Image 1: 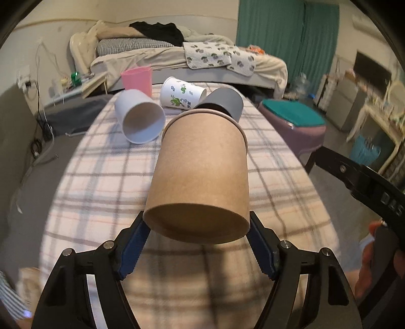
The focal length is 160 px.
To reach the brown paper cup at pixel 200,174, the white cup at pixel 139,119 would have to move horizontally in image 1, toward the right.
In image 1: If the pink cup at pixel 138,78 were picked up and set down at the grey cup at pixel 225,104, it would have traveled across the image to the right.
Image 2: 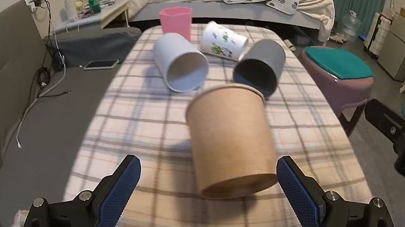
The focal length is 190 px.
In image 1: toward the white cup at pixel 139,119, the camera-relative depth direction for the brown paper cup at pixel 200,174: farther
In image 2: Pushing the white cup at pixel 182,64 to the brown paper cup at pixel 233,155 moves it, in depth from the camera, closer
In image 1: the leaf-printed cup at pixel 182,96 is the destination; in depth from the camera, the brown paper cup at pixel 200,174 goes farther
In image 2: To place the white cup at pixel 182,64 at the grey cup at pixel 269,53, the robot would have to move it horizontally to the right in the image.
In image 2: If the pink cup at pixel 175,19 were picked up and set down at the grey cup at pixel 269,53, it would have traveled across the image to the right.
